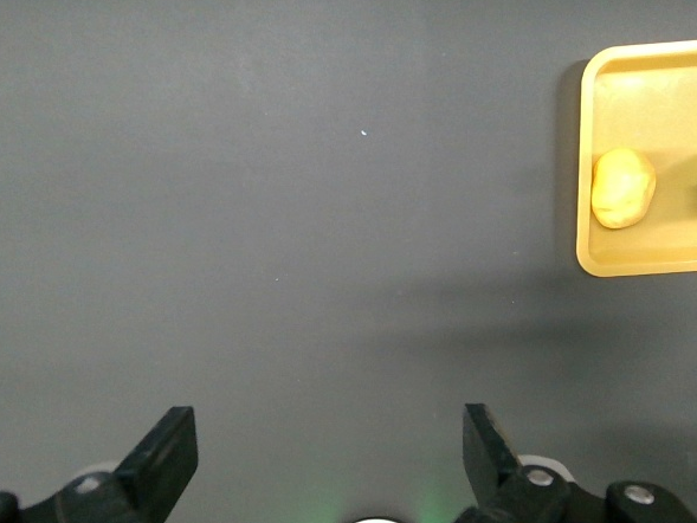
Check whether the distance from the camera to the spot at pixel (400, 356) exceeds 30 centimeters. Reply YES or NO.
YES
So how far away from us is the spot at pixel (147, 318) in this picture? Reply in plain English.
The z-distance from the camera to the spot at pixel (147, 318) is 61.8 centimeters.
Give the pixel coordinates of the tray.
(664, 90)
